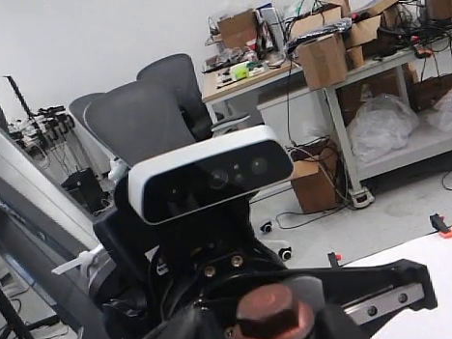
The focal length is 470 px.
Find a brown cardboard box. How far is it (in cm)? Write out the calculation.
Position in the image: (238, 29)
Opposite edges: (223, 38), (257, 26)
Span in pixels = √((257 - 223)² + (38 - 26)²) = 36 px
Real span ≈ 26.4 cm
Distance from the camera = focal length × real span / span in pixels = 470 × 26.4 / 36 = 344.7 cm
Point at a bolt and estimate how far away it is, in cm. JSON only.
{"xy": [236, 261], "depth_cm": 19.7}
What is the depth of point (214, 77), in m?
3.146
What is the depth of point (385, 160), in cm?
228.3
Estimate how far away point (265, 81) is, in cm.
251.3
